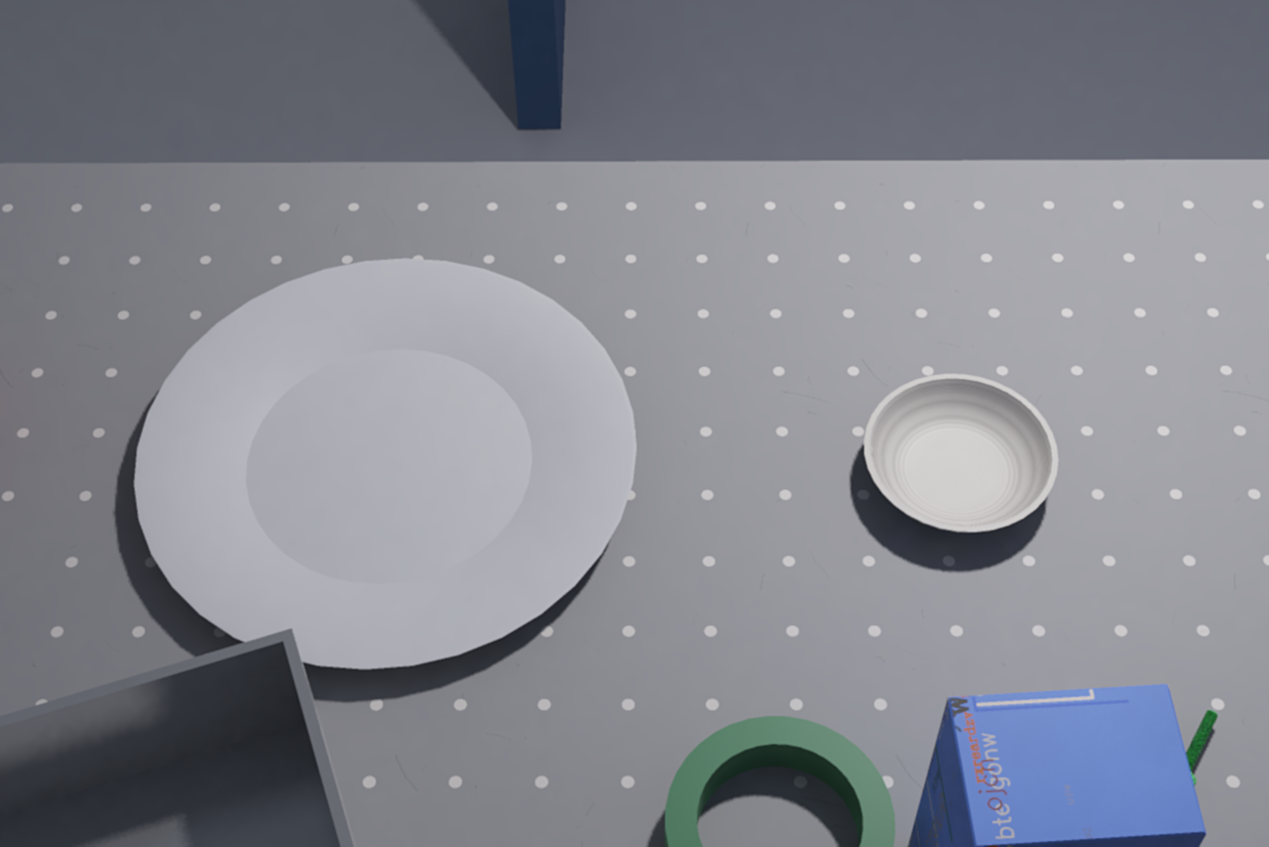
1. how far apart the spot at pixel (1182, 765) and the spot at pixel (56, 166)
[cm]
roughly 74.9 centimeters
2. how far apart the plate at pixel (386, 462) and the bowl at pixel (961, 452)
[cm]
roughly 30.6 centimeters
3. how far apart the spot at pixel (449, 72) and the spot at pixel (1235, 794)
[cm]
roughly 166.6 centimeters
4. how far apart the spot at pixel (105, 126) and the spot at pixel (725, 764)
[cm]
roughly 166.4 centimeters
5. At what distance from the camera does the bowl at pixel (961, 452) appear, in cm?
roughly 100.8 centimeters
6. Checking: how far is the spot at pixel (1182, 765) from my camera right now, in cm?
roughly 74.5 centimeters
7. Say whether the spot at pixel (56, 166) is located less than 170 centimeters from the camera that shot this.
yes
